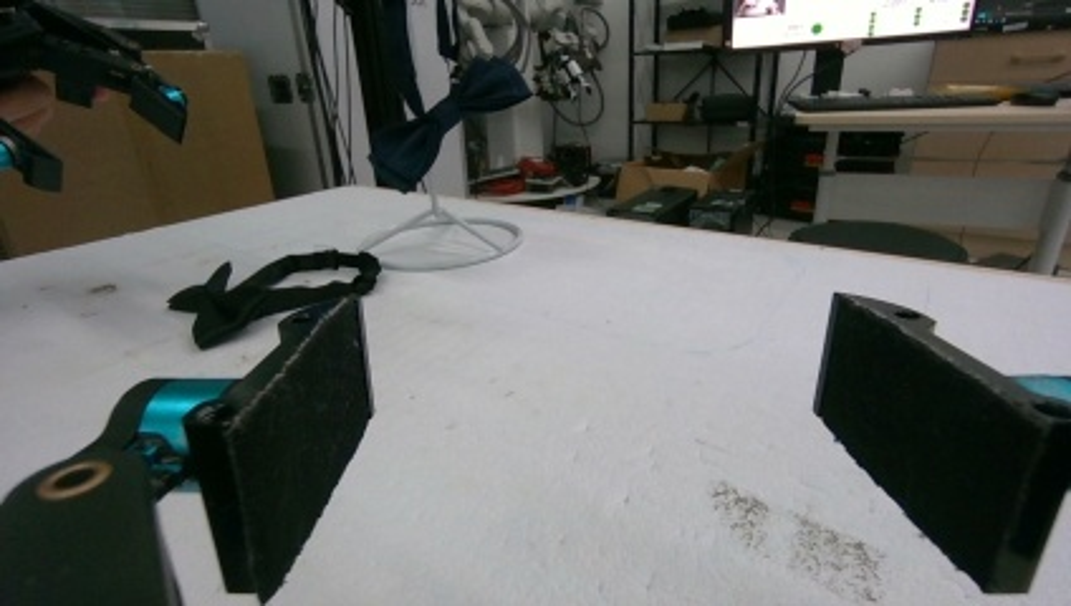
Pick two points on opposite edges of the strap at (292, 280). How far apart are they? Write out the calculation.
Real span: about 12.2 cm
Edge pixels: (196, 313), (371, 253)
Apparent span = sqrt((371 - 196)^2 + (313 - 253)^2) = 185 px
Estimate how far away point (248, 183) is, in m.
1.925
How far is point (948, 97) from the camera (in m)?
1.312
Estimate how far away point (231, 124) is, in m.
1.834
